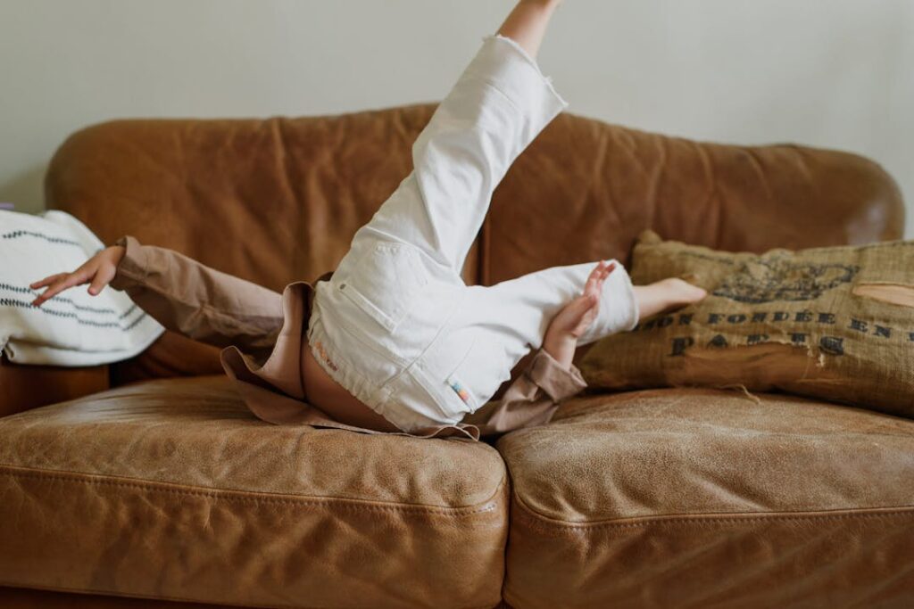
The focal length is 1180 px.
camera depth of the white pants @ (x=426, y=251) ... 152.6 cm
